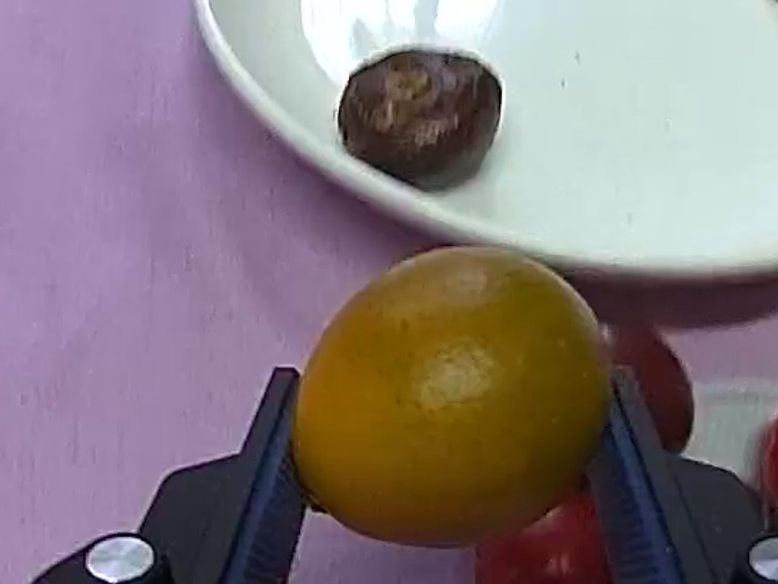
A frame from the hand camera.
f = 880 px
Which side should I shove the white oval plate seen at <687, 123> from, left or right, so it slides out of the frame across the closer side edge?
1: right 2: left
2
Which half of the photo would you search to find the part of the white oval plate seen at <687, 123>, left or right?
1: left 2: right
2
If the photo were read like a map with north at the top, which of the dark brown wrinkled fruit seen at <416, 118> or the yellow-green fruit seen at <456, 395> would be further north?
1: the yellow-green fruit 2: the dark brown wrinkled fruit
2
